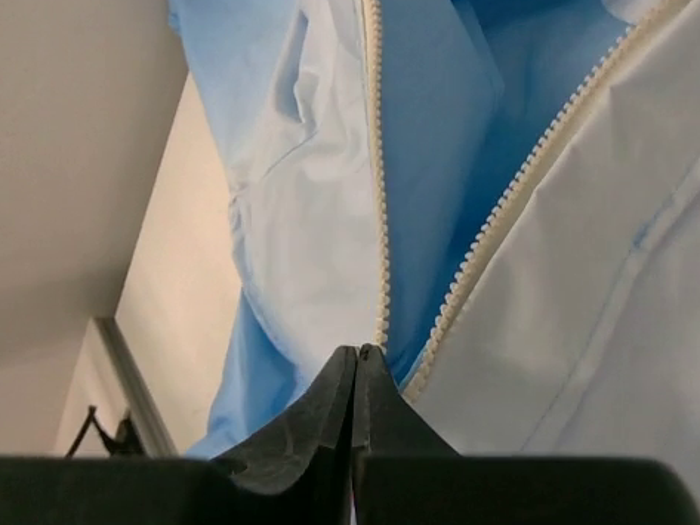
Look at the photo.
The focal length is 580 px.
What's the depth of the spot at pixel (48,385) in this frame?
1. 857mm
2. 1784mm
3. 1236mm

1. 857mm

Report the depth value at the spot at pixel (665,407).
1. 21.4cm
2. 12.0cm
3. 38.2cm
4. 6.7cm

1. 21.4cm

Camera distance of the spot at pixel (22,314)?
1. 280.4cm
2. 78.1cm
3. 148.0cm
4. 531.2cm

2. 78.1cm

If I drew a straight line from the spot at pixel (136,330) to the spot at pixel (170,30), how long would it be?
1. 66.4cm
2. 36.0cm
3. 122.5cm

2. 36.0cm

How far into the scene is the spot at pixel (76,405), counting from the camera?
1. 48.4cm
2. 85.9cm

2. 85.9cm

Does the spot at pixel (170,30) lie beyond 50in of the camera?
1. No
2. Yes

1. No

